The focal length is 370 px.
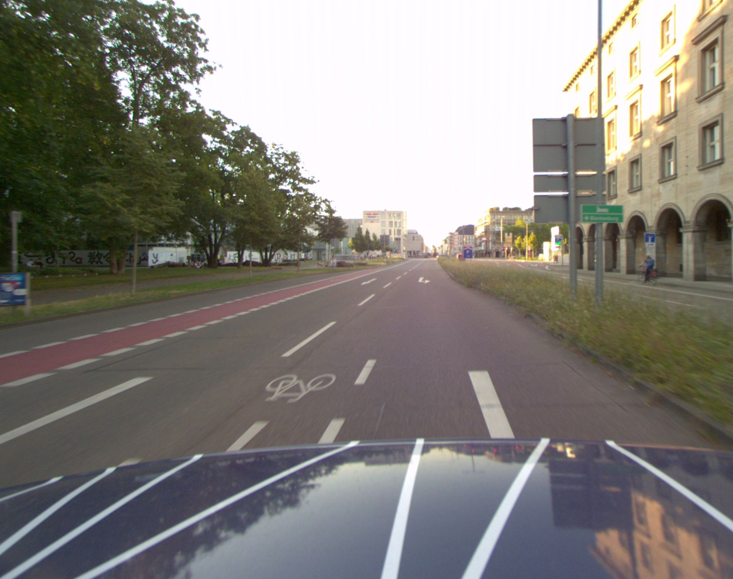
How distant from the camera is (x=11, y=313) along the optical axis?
1287 centimetres

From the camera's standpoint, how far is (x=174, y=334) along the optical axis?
948 cm

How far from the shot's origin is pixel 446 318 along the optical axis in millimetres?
9402

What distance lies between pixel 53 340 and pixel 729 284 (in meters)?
27.0

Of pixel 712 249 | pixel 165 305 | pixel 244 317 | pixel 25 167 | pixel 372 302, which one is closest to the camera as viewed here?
pixel 244 317

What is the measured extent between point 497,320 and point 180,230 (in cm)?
2404

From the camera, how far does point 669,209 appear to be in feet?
67.1

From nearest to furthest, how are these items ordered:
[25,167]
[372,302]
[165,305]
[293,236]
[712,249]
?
[372,302], [165,305], [25,167], [712,249], [293,236]

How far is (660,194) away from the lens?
2113 centimetres

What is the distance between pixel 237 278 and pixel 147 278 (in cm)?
492

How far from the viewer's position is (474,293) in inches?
568

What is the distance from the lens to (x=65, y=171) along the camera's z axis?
73.8 feet

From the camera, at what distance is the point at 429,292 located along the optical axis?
15.4m

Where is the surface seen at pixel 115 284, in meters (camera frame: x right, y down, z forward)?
(-12.76, -0.40, 21.61)

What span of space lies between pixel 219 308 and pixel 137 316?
2288 mm

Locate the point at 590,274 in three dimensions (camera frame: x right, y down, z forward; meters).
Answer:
(18.96, -1.18, 28.61)

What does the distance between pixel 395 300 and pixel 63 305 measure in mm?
12058

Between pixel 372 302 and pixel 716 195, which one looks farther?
pixel 716 195

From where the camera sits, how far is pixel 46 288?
1873 centimetres

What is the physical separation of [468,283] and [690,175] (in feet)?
51.1

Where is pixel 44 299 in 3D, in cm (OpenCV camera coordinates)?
(-1256, 24, 1700)

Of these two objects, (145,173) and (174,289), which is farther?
(174,289)

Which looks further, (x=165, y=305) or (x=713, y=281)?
(x=713, y=281)
